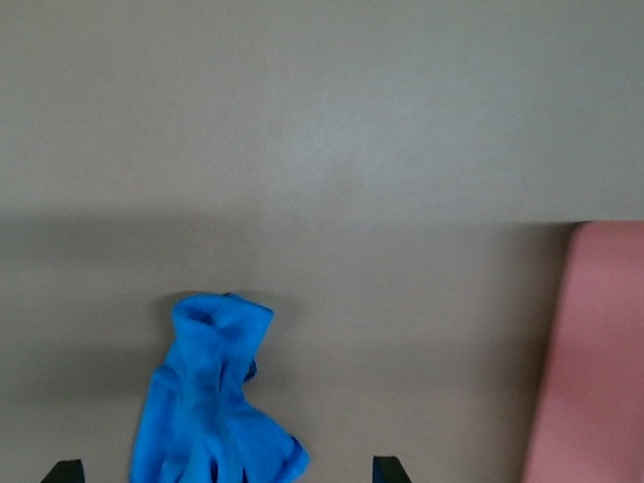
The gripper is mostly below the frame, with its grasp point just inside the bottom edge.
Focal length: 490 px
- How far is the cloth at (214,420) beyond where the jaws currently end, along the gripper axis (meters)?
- approximately 0.093 m
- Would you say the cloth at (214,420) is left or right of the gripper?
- left
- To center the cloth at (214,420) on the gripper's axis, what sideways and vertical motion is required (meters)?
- left 0.013 m, down 0.020 m
